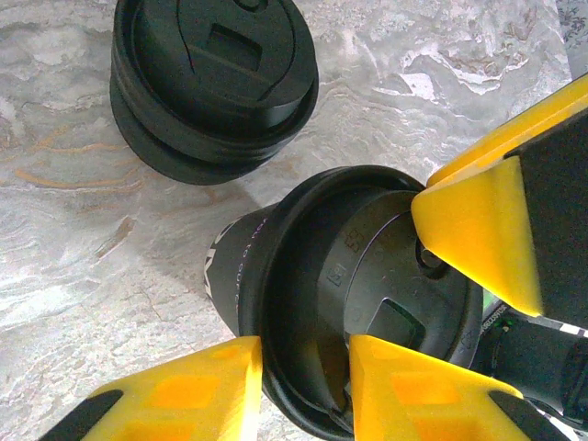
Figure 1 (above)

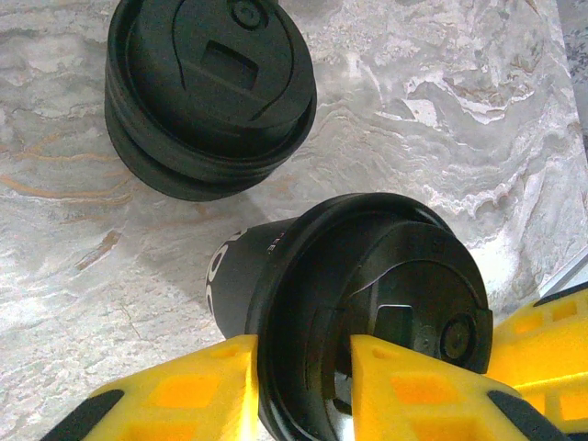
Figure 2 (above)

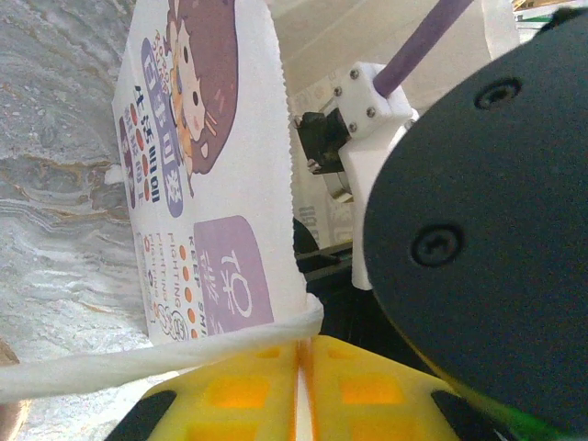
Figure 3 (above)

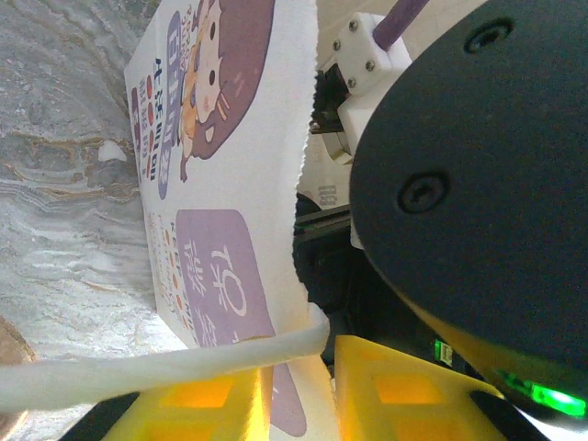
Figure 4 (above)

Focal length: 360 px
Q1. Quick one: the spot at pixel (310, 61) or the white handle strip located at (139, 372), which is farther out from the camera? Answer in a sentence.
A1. The spot at pixel (310, 61) is farther.

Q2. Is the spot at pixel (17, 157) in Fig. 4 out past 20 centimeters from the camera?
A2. yes

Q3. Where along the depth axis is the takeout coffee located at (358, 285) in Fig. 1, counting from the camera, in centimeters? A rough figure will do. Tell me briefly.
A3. Looks like 10 centimeters.

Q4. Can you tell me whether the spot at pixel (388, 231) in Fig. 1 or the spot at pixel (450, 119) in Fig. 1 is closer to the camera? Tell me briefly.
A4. The spot at pixel (388, 231) in Fig. 1, I think.

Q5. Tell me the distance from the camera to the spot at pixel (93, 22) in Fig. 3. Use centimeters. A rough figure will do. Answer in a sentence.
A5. Its depth is about 31 centimeters.

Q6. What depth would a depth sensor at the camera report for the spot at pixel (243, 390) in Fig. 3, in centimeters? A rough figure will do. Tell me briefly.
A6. Estimated at 7 centimeters.

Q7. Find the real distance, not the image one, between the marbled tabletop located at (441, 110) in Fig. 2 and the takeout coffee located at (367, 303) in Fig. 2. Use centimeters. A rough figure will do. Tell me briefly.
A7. Roughly 24 centimeters.

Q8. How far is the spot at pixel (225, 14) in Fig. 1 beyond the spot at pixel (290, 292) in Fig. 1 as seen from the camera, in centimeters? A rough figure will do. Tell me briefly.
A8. About 5 centimeters.

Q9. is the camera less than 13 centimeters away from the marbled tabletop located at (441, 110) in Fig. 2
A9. no

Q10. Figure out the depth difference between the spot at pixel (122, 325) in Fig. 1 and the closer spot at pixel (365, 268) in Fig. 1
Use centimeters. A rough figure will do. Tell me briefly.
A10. 8 centimeters, approximately.

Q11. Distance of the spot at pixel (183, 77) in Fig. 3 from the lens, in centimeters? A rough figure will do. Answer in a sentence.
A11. The spot at pixel (183, 77) in Fig. 3 sits about 14 centimeters away.

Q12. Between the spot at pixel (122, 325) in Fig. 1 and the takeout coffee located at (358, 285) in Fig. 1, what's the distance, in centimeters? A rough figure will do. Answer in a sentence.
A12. My estimate is 14 centimeters.

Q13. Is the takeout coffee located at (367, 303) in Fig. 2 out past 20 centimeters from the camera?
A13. no

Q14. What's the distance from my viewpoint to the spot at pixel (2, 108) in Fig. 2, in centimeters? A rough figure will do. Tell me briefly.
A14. 15 centimeters or so.

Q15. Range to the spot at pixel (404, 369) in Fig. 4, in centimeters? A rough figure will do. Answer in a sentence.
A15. I'd estimate 7 centimeters.

